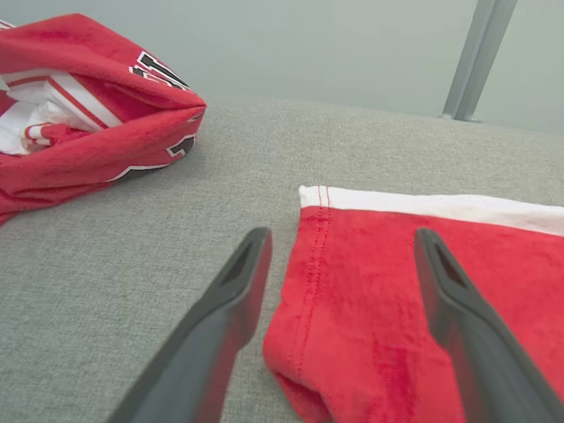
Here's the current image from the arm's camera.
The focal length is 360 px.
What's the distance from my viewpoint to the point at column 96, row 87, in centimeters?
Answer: 23.4 centimeters
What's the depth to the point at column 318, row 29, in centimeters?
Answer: 60.4 centimeters
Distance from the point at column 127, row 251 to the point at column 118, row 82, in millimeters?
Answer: 100 millimeters
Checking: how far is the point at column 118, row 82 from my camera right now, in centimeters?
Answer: 22.6 centimeters
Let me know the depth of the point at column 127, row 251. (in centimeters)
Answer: 21.1 centimeters
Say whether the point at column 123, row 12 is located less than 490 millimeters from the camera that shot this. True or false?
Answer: False
